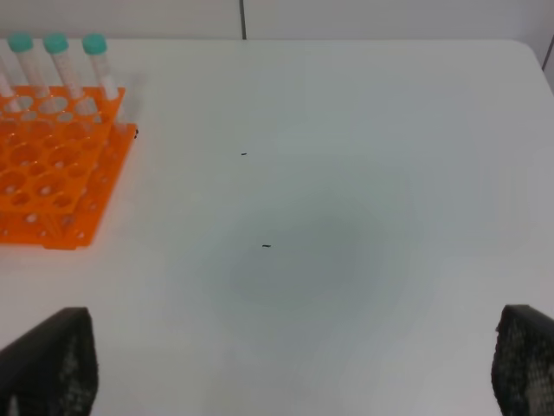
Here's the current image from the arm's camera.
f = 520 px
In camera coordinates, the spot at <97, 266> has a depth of 0.46 m.
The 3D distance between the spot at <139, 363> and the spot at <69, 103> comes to 0.27 m.
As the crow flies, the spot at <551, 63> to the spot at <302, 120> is 0.36 m.
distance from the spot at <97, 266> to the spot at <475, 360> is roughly 0.32 m
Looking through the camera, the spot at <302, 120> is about 0.58 m away.
